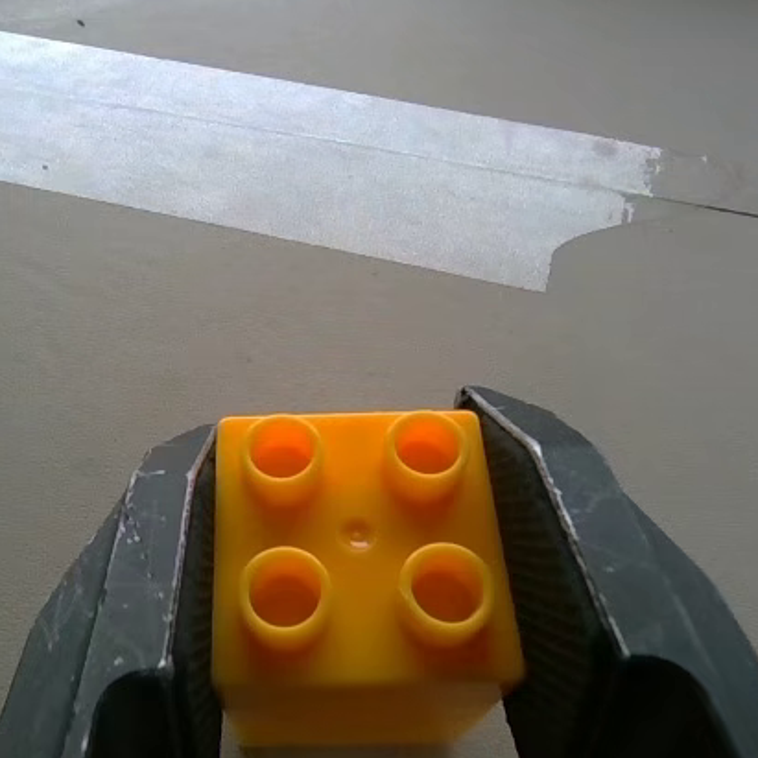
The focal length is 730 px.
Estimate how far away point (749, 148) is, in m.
0.20
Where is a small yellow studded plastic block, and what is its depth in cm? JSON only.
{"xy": [356, 572], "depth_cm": 8.0}
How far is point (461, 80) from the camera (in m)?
0.21
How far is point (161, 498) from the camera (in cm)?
7.8
